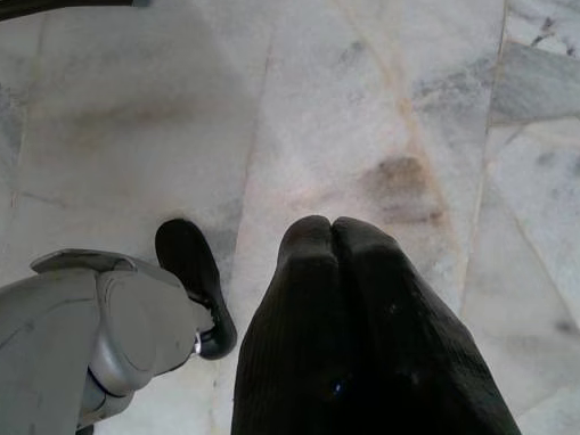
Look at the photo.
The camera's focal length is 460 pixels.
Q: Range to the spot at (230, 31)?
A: It's about 65.2cm away.
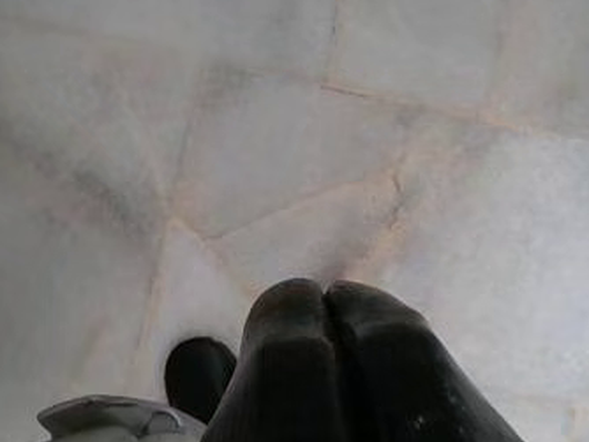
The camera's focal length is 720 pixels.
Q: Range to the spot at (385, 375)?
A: It's about 6.8cm away.
